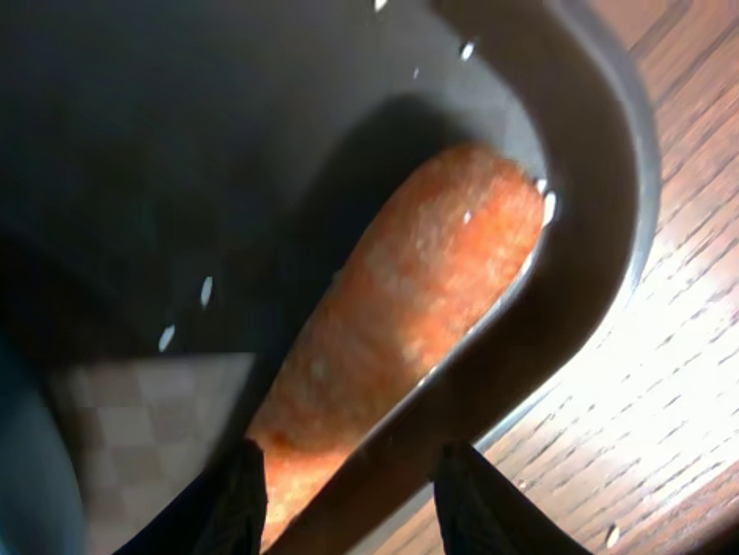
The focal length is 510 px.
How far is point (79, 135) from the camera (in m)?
0.102
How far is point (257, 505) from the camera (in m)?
0.094
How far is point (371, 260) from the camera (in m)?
0.091
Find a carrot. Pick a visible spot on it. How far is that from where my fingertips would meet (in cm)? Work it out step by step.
Where the fingertips would meet: at (339, 465), depth ≈ 9.5 cm
Carrot: at (389, 330), depth ≈ 9.0 cm
Forward = object depth − fingertip depth = 9.0 − 9.5 = -0.5 cm
Right of the fingertips ≈ 0.9 cm
Down from the fingertips ≈ -2.6 cm
Straight-line distance = √(forward² + right² + down²) = √((-0.5)² + 0.9² + (-2.6)²) = 2.8 cm
